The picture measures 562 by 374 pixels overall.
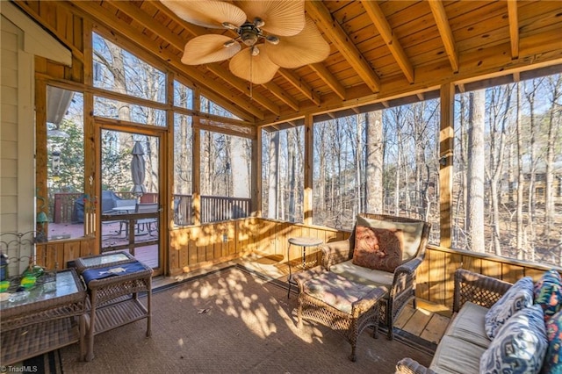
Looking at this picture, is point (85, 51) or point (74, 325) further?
point (85, 51)

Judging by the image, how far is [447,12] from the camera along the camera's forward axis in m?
2.40

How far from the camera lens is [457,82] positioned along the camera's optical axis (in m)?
2.87

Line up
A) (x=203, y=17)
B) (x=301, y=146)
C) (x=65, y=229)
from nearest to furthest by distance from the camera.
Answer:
(x=203, y=17)
(x=65, y=229)
(x=301, y=146)

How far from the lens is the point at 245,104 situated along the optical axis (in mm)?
4625

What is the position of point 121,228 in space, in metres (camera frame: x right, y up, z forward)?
(-2.30, -0.60, 3.56)

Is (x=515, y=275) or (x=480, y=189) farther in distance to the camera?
(x=480, y=189)

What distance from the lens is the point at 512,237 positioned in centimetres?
379

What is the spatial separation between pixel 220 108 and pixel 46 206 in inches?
114

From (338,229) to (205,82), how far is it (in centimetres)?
321

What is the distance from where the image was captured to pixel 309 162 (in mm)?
4285

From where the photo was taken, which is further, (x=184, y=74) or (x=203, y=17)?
(x=184, y=74)

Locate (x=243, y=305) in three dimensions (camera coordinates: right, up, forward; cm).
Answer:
(-45, -144, 300)

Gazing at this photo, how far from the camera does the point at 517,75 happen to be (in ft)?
8.60

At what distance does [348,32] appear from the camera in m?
2.78

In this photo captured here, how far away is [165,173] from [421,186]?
15.1ft

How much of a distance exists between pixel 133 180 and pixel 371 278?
137 inches

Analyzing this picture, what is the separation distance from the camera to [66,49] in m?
2.96

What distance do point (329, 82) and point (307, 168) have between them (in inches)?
56.6

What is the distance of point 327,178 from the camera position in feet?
19.1

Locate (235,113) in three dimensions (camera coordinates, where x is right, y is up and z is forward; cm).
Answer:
(-88, 143, 481)

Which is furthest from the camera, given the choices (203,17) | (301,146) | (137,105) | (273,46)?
(301,146)

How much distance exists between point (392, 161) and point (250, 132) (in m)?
2.96
